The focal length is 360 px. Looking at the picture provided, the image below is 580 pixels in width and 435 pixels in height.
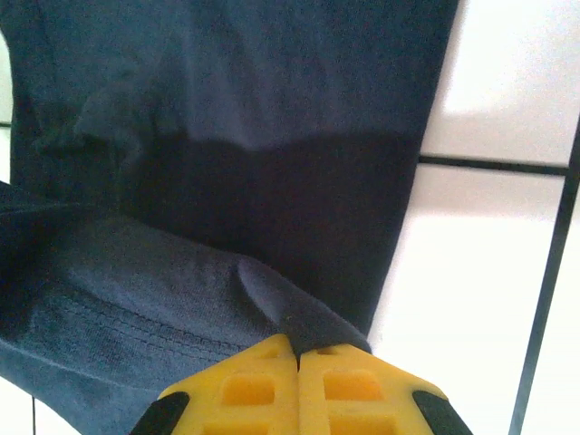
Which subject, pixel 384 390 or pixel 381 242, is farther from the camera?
pixel 381 242

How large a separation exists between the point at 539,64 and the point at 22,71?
0.263 metres

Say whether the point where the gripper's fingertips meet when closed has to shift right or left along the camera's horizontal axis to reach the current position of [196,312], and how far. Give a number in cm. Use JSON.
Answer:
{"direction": "left", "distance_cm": 3.8}

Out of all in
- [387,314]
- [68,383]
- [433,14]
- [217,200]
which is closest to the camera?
[433,14]

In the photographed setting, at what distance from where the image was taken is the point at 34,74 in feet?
0.690

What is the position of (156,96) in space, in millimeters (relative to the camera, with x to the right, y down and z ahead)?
(-66, -62, 177)

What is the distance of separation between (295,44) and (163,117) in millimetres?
76

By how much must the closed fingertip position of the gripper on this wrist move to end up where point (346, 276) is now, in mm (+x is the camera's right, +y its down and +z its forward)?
(21, -12, 54)

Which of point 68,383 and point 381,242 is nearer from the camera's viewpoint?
point 381,242

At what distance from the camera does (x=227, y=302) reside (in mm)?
133

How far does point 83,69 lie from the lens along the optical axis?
7.72 inches

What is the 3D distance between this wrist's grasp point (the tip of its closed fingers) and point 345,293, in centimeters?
5.9

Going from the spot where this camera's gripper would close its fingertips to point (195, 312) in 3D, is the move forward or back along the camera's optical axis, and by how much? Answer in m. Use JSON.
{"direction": "forward", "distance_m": 0.045}

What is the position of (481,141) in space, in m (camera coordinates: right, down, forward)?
(0.066, -0.027, 0.121)

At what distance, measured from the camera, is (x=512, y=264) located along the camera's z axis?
4.79 inches

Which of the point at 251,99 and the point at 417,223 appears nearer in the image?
the point at 417,223

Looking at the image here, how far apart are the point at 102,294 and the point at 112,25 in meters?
0.138

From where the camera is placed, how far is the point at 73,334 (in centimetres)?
15.8

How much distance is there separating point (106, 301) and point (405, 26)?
0.163 meters

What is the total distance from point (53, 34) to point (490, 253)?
250mm

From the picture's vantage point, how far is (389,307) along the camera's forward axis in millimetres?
143

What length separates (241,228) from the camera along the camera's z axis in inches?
6.48

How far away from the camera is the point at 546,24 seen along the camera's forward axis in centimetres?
11.0

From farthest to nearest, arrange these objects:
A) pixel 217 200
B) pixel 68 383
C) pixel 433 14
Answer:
pixel 68 383
pixel 217 200
pixel 433 14

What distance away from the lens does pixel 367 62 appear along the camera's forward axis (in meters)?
0.134

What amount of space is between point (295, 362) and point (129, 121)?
155mm

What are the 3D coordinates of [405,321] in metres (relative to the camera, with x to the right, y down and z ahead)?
(0.046, 0.039, 0.140)
